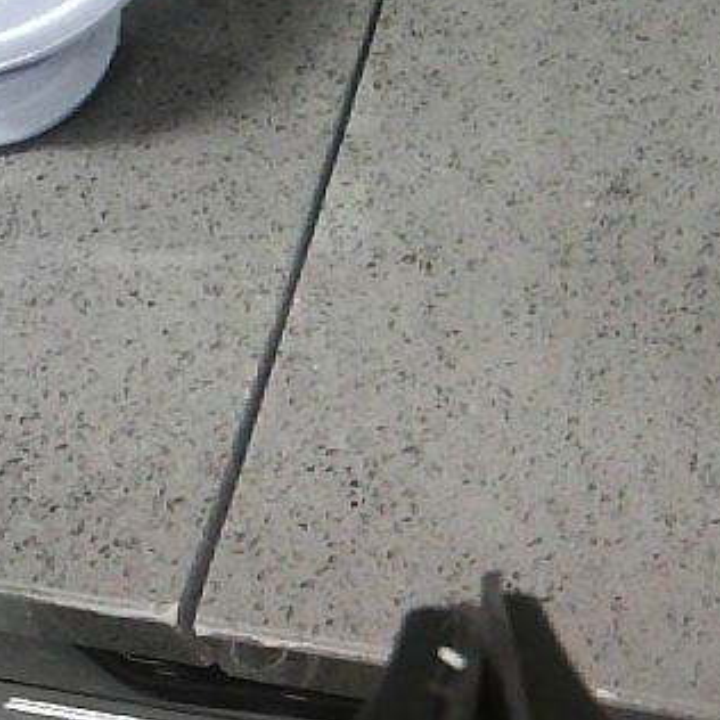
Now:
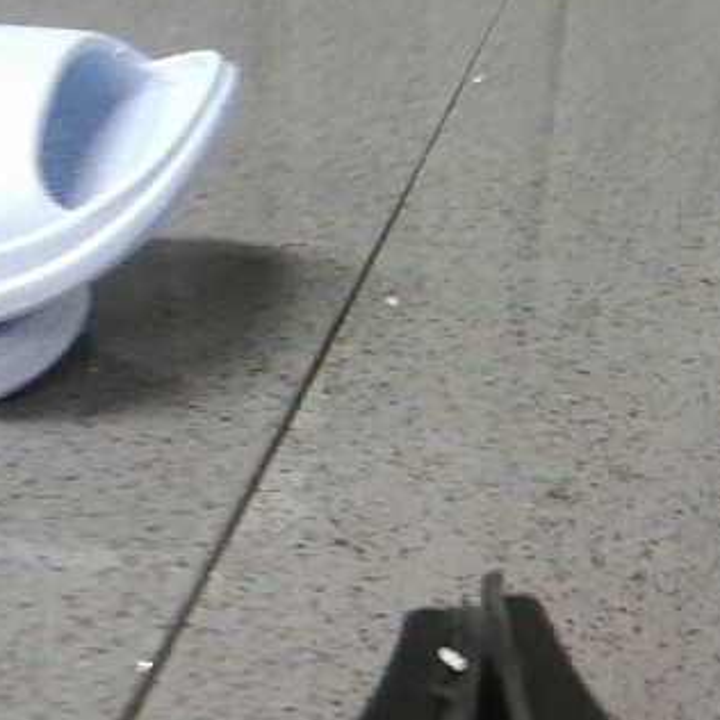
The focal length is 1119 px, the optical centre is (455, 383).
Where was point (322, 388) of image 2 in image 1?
[372, 83]
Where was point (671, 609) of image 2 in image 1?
out of view
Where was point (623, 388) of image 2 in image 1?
[685, 55]
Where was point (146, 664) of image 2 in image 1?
[249, 392]
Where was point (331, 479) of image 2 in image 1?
[392, 190]
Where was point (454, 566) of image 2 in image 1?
[520, 275]
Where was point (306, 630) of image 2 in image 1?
[387, 351]
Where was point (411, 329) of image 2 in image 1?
[457, 0]
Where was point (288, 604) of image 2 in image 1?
[367, 326]
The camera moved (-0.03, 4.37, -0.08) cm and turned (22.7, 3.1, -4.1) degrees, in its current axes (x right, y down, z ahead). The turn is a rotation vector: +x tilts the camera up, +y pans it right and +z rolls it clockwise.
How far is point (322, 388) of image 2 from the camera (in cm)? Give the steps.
Match in image 1: (372, 83)
Lens distortion: small
Without the rotation = (372, 83) rotated by (-22.7, -3.1, 4.1) degrees = (319, 526)
Disparity in y = 526 − 388 = 138 px
Pixels from centre = 526 − 383 = 143 px
Depth = (focal length × move down − pixels from centre × move ahead) / disparity = (1119 × 4.37 − 143 × (-0.08)) / 138 = (4890.03 − (-11.44)) / 138 = 4901.47 / 138 = 35.5 cm
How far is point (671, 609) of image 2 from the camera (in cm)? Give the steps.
Match in image 1: out of view, so can't triangulate
Estimated depth ≈ 28.9 cm
